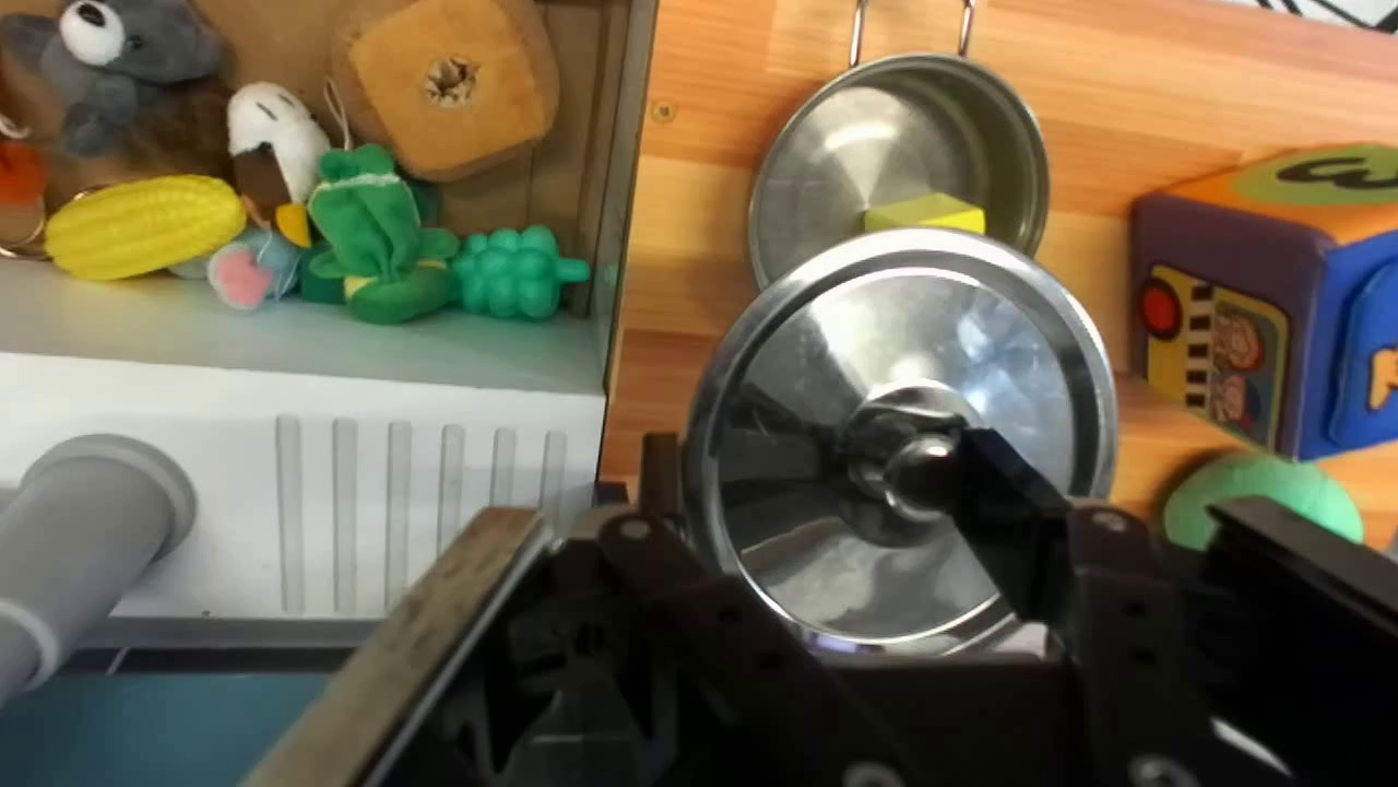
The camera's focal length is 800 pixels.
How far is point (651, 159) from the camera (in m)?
0.263
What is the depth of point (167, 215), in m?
0.285
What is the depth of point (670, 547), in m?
0.116
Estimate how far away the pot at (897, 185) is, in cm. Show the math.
True size ~ 8.2 cm
Edges: (770, 148), (1033, 118)
Size in pixels = sqrt((1033 - 770)**2 + (148 - 118)**2) = 265 px
Depth = focal length * true size / size in pixels = 800 * 8.2 / 265 = 24.8 cm
